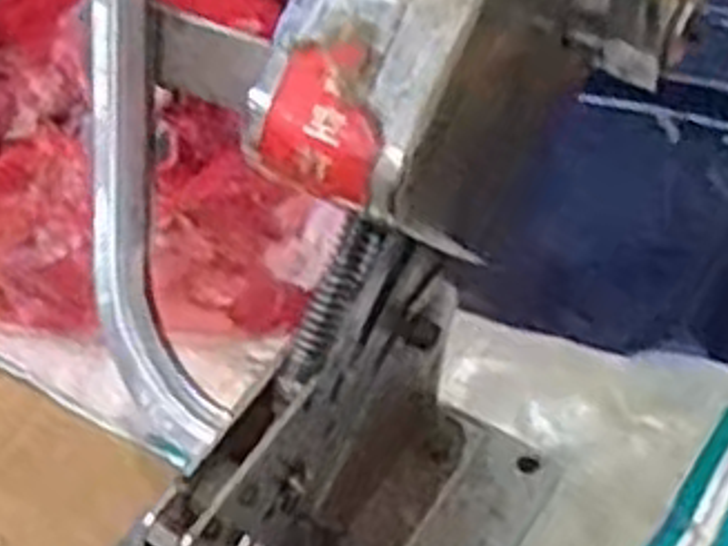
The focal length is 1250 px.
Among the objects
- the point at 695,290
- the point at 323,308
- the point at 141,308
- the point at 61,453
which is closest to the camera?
the point at 323,308

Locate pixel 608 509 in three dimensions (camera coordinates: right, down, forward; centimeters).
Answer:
(11.1, 10.8, 59.0)

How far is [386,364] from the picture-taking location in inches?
19.30

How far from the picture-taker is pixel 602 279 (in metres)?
0.664

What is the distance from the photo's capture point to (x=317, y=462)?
1.558 ft

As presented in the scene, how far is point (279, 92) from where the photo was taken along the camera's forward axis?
37.2 cm

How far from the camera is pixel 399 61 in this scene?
0.360m

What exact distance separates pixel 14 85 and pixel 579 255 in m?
0.331

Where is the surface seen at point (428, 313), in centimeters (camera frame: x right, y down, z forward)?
(2.5, 1.6, 49.9)

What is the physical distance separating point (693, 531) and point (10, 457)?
31.4 cm

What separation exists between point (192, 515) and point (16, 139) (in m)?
0.350

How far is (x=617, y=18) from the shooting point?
16.75 inches

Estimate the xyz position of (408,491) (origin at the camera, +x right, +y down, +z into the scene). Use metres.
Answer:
(0.020, 0.098, 0.566)

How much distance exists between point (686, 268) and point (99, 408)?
0.307m

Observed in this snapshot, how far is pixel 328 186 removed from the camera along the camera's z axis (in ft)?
1.229

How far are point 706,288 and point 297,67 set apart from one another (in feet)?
1.157

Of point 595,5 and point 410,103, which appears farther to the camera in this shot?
point 595,5

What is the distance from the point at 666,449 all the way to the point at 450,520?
4.55 inches

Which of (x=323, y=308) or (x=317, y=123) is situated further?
(x=323, y=308)

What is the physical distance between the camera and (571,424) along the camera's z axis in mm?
616

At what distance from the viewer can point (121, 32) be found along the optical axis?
15.13 inches

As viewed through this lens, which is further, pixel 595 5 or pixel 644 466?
pixel 644 466

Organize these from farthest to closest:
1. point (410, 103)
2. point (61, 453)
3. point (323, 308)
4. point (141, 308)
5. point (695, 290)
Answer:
1. point (695, 290)
2. point (61, 453)
3. point (141, 308)
4. point (323, 308)
5. point (410, 103)
